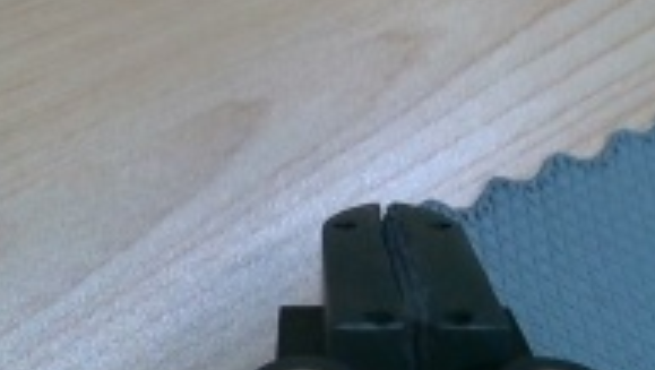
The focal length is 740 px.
The surface at (500, 330) is at a depth of 8 cm.
When the surface at (480, 161) and the surface at (113, 337) are compared by camera distance, the farther is the surface at (480, 161).
The distance separating the surface at (76, 293) and the surface at (480, 161) is roughly 7 cm.
Seen from the camera, of the surface at (541, 368) and the surface at (76, 293) the further one is the surface at (76, 293).
Taking depth into account, the surface at (541, 368) and the surface at (106, 334) are 7 cm apart.
Going straight from the surface at (500, 330) to the surface at (113, 337) covers 6 cm.
The distance from the camera to the surface at (195, 127) is 13 cm.
The camera sees the surface at (106, 334) at a depth of 11 cm.
